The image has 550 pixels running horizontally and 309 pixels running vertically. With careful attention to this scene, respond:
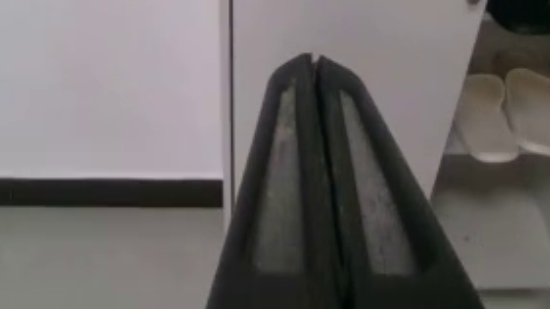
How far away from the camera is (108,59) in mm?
854

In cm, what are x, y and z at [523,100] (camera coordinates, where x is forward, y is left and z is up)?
(79.6, -30.6, 6.7)

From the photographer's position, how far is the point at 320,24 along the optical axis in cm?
54.1

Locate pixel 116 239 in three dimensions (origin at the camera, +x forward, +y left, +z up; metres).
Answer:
(1.009, 0.247, -0.131)

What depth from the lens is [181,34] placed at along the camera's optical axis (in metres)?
0.830

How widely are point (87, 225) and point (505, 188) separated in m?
0.645

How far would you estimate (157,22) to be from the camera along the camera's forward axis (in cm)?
81.6

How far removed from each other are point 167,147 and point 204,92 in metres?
0.122

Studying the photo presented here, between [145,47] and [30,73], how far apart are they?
0.167 meters

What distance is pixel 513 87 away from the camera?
31.55 inches

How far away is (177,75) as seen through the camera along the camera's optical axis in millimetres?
877

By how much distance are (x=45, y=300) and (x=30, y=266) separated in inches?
2.48

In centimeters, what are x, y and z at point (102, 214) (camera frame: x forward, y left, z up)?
(104.0, 27.8, -9.5)

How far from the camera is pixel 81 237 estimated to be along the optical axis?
39.72 inches

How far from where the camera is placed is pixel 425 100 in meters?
0.612

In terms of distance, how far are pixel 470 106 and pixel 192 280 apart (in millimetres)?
476

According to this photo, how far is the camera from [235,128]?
0.608 meters
